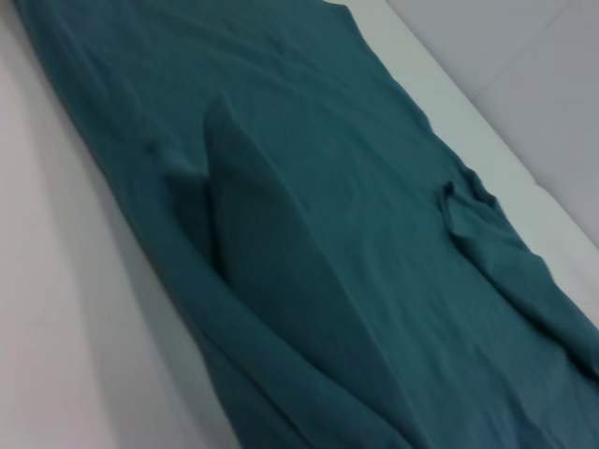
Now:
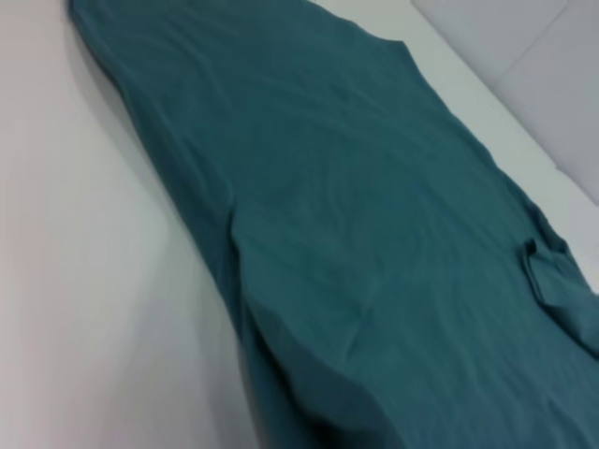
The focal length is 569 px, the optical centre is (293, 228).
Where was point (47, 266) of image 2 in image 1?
out of view
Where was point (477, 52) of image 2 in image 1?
[457, 60]
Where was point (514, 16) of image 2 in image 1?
[496, 24]
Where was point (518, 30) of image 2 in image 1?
[500, 39]
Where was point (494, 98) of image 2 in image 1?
[473, 107]
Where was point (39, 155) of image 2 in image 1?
out of view
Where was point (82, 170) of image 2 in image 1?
out of view
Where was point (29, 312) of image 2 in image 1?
out of view
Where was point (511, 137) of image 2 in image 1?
[490, 148]
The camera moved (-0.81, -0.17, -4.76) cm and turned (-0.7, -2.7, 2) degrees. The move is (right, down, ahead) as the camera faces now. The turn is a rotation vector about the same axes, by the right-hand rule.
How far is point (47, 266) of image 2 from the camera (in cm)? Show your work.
In image 1: out of view, so can't triangulate
Depth by eye ≈ 25.2 cm
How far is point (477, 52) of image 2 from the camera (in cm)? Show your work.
In image 1: (457, 60)
Lens distortion: small
With the camera's turn undone = (457, 60) rotated by (0.7, 2.7, -2) degrees = (481, 44)
Disparity in y = 44 − 52 = -8 px, too small to triangulate
Depth by eye ≈ 107.3 cm
